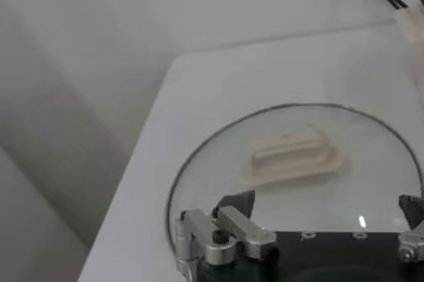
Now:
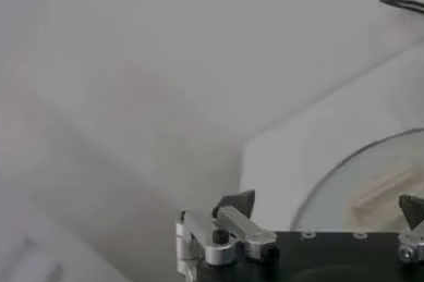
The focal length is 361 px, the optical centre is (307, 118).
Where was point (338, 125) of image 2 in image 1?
[268, 76]
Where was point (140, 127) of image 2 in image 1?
[58, 2]
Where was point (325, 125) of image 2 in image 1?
[256, 71]
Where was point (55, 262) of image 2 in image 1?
out of view
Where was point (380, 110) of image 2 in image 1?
[313, 76]
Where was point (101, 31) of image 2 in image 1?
out of view
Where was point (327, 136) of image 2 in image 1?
[254, 83]
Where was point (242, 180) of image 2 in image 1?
[155, 95]
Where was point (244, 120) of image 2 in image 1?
[178, 36]
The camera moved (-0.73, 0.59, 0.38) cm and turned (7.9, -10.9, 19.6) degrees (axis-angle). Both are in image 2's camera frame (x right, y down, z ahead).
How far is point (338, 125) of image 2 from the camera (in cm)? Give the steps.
In image 1: (268, 76)
Lens distortion: small
Without the rotation = (268, 76) rotated by (-7.9, 10.9, -19.6) degrees = (332, 129)
Parallax in x = 332 - 338 = -6 px, too small to triangulate
Depth ~ 57.7 cm
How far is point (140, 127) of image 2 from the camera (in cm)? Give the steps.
In image 1: (58, 2)
Lens distortion: small
Without the rotation = (58, 2) rotated by (-7.9, 10.9, -19.6) degrees = (138, 131)
Parallax in y = 131 - 127 = 4 px, too small to triangulate
Depth ~ 66.1 cm
